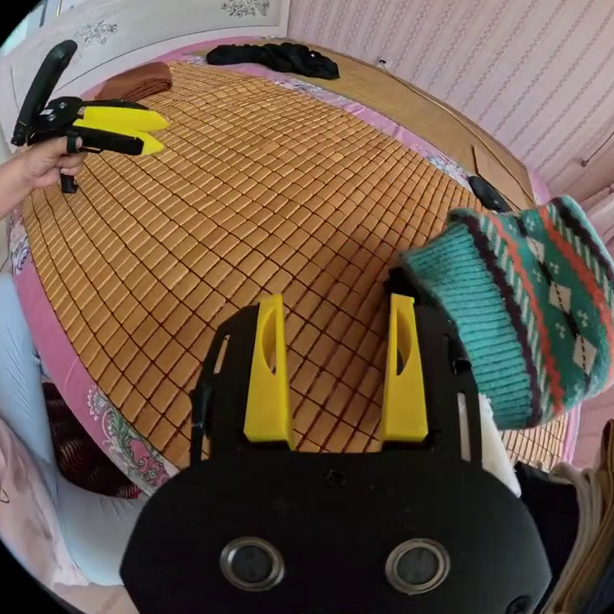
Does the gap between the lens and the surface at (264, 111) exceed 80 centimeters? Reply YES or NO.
NO
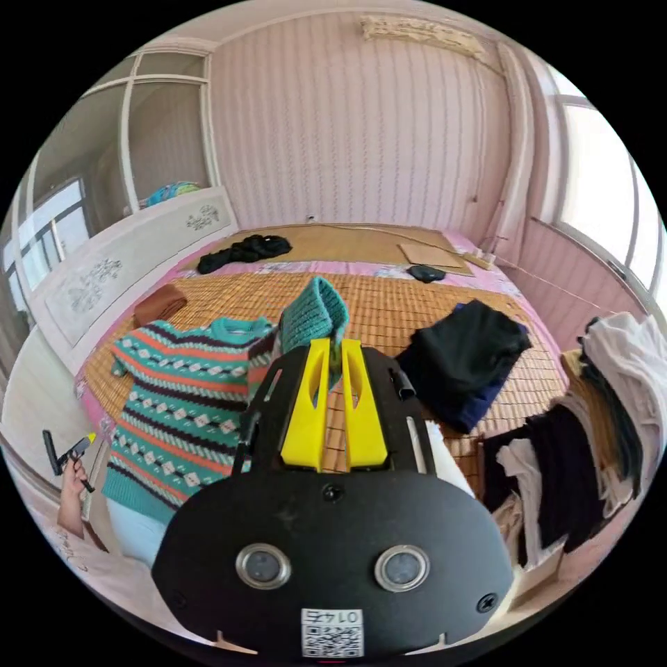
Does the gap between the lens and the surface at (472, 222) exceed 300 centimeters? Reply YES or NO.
NO
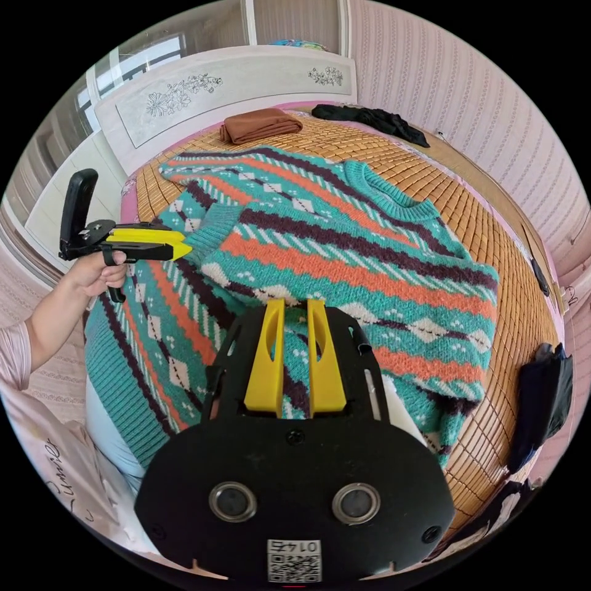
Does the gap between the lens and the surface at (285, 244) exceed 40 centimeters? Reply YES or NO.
NO
